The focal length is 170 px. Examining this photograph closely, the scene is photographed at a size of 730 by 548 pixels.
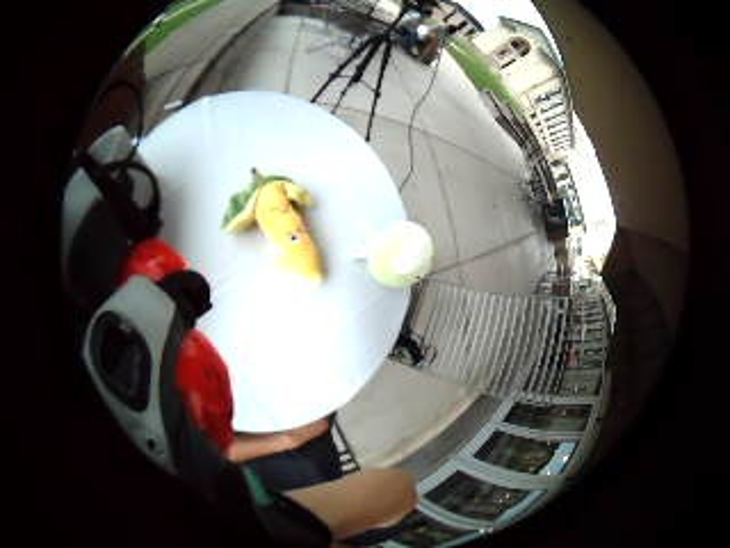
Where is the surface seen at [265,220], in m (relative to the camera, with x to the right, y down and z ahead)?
(-0.165, -0.069, 0.241)

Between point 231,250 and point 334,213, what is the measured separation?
0.20 meters

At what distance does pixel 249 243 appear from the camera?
25.5cm

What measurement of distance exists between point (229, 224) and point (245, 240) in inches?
1.53

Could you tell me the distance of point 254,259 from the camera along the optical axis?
0.844ft

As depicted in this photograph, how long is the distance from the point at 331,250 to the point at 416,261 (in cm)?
15.4

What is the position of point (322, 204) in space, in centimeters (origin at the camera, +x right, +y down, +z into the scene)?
(-9.2, -11.5, 31.5)

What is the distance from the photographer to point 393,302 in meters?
0.37

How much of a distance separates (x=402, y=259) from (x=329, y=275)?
13.4cm

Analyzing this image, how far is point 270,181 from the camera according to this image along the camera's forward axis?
25.2cm

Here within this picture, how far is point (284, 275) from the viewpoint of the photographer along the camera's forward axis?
27.6cm

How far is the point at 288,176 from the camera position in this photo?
285 millimetres

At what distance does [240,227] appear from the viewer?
239 mm

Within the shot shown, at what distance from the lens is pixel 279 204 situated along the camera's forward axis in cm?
24.7

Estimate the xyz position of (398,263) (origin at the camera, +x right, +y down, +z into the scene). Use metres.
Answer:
(0.046, 0.000, 0.290)

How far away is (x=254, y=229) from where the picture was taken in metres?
0.26
